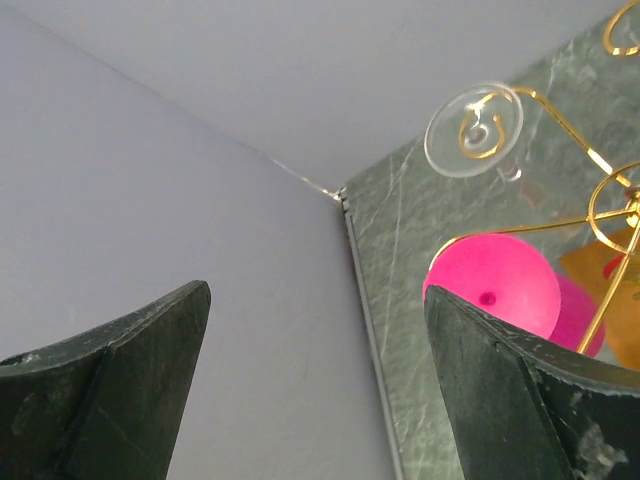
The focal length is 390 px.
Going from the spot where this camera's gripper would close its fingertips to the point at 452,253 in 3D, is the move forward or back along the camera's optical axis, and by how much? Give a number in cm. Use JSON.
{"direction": "forward", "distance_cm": 8.7}

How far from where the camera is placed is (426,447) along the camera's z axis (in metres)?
0.545

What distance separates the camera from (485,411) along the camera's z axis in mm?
94

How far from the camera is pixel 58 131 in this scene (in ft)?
1.373

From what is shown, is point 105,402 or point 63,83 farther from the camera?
point 63,83

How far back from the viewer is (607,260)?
1.495ft

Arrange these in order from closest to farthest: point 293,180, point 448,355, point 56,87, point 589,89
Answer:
point 448,355, point 56,87, point 589,89, point 293,180

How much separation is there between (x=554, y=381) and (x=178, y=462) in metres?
0.388

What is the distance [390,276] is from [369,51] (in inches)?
14.06

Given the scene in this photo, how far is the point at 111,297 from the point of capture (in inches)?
15.12

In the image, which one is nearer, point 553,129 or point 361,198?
point 553,129

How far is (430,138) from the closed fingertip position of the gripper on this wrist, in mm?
189

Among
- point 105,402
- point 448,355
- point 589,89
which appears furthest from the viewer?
point 589,89

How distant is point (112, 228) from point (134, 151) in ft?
0.397

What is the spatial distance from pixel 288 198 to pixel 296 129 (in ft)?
0.397

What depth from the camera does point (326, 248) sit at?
0.730 meters

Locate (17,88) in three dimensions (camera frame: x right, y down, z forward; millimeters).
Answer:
(-316, -161, 405)

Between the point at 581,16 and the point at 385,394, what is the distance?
0.637 meters

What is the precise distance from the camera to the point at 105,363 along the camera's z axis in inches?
3.16

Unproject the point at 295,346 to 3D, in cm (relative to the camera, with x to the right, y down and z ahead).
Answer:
(-3.3, 14.7, 55.2)

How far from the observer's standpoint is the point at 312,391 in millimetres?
539

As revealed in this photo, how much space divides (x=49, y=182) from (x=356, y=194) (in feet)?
1.738

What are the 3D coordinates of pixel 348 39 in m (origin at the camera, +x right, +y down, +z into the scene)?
(0.042, -0.286, 0.547)

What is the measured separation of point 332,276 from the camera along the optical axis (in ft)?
2.307

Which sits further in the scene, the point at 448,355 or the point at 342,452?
the point at 342,452

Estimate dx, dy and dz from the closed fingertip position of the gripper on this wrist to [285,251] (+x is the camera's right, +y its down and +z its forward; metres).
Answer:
(-0.055, -0.004, 0.484)

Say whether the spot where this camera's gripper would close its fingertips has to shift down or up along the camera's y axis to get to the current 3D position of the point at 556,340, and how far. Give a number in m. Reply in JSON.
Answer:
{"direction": "down", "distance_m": 0.032}
